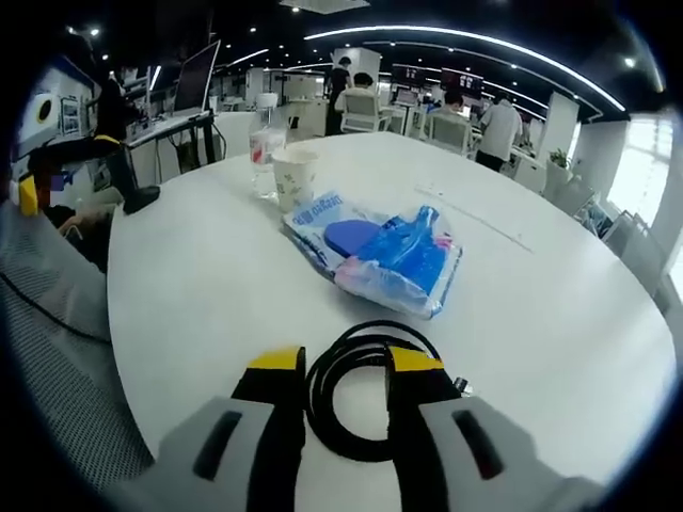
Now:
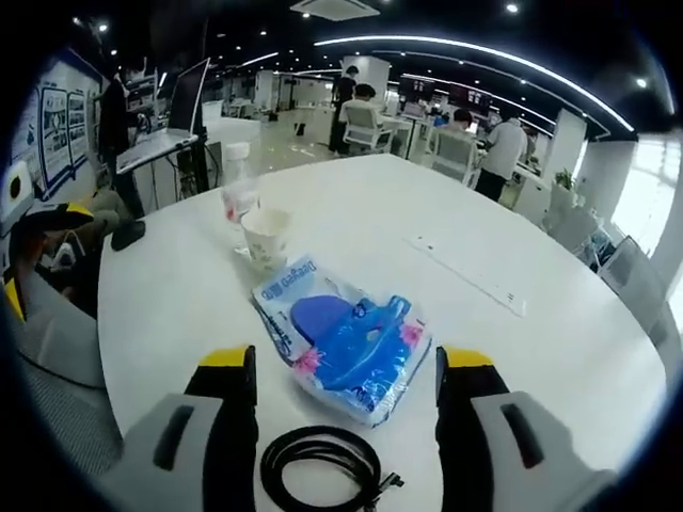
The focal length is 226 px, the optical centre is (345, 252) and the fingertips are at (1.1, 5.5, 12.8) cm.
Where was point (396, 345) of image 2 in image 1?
[431, 249]
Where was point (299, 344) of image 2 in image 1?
[334, 258]
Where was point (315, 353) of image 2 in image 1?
[356, 257]
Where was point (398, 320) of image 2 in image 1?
[428, 230]
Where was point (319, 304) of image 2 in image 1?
[351, 226]
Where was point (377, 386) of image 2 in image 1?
[422, 283]
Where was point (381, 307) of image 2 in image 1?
[410, 223]
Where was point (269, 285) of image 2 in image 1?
[300, 212]
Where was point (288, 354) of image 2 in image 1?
[325, 267]
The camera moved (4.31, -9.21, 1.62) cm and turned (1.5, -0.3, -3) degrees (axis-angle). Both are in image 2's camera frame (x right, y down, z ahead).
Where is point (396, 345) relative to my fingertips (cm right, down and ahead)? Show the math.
Match in image 1: (431, 249)
Lens distortion: too large to triangulate
Depth ≈ 22.0 cm
Right of the camera ≈ 5.4 cm
Down from the camera ≈ 9.9 cm
Offset = (right, down, depth) - fingertips = (5.4, 9.9, 22.0) - (1.1, 5.5, 12.8) = (4.3, 4.4, 9.2) cm
Would closing now pinch that exact spot? no
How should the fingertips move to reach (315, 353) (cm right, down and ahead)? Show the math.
Match in image 1: (356, 257)
Lens distortion: too large to triangulate
Depth ≈ 21.4 cm
Right of the camera ≈ -3.1 cm
Down from the camera ≈ 10.4 cm
Offset = (right, down, depth) - fingertips = (-3.1, 10.4, 21.4) - (1.1, 5.5, 12.8) = (-4.2, 4.9, 8.6) cm
Would closing now pinch that exact spot? no
